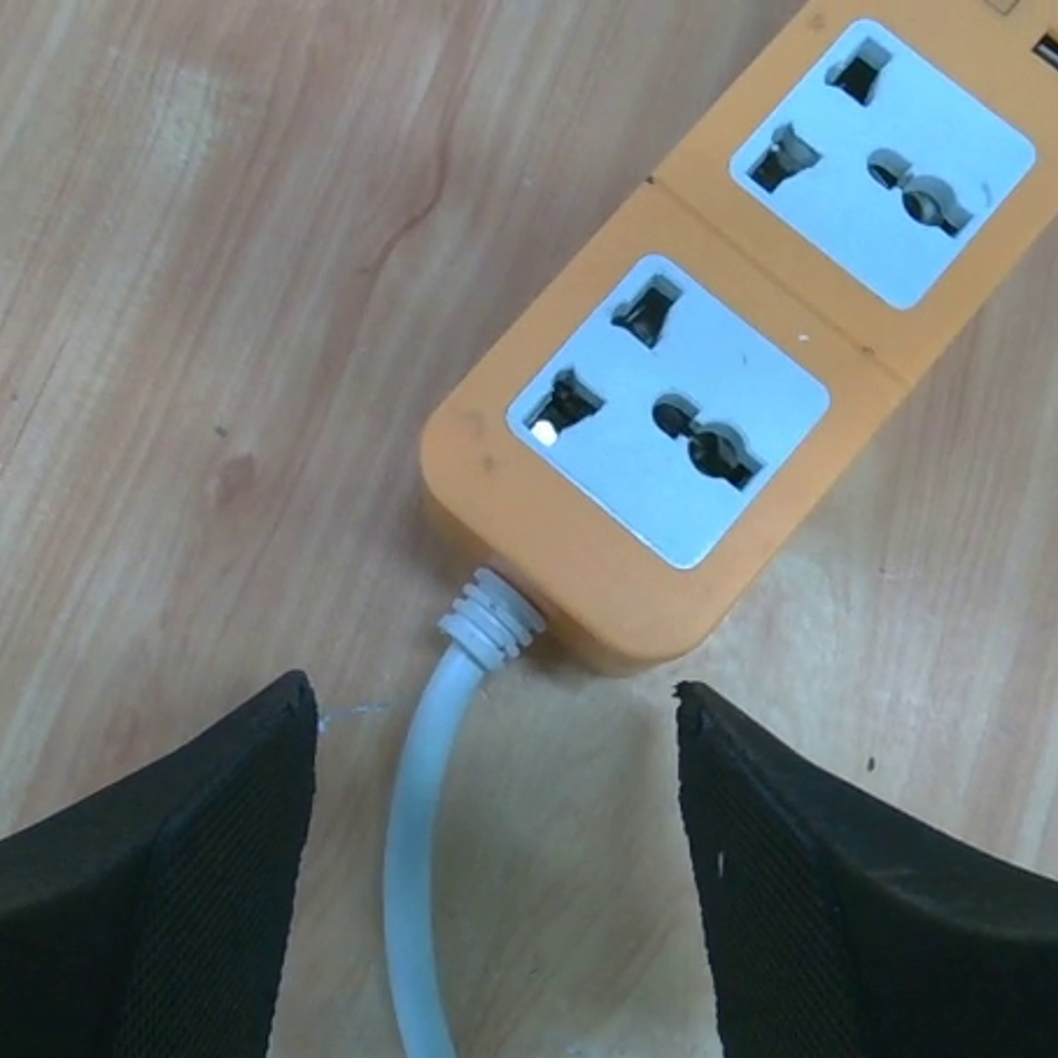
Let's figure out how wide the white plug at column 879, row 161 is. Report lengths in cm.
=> 3.4 cm
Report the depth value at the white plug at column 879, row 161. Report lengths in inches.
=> 5.9 in
